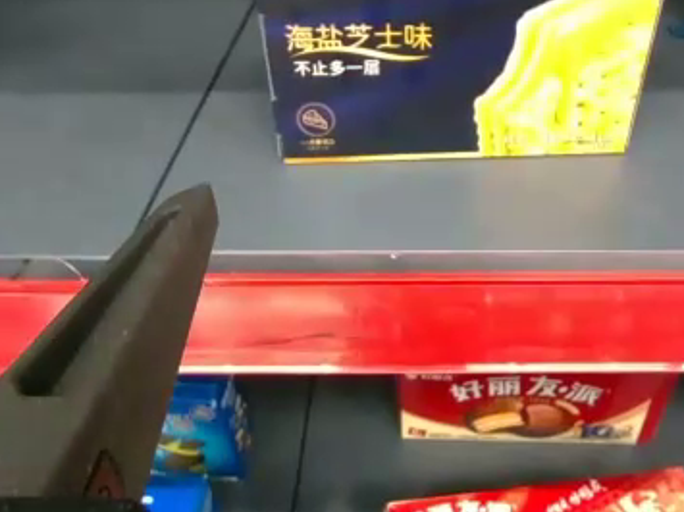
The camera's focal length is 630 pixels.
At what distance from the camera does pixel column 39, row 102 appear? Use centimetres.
35.7 centimetres from the camera.
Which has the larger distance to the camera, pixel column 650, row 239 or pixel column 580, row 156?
Pixel column 580, row 156, by depth.
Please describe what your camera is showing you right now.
Two grey shelf levels hold packaged snacks, with a bright red strip running along the edge of the upper one. A dark blue box with a yellow cracker picture stands on the upper shelf, while red packages and blue packs are below. A dark, pointed gripper finger reaches in from the left.
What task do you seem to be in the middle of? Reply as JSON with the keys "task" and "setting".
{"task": "picking or placing packaged snacks", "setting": "store-style shelves"}
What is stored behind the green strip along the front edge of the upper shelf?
The strip along the shelf's front edge is red, not green, and a dark box with a yellow cracker picture sits on the shelf behind it.
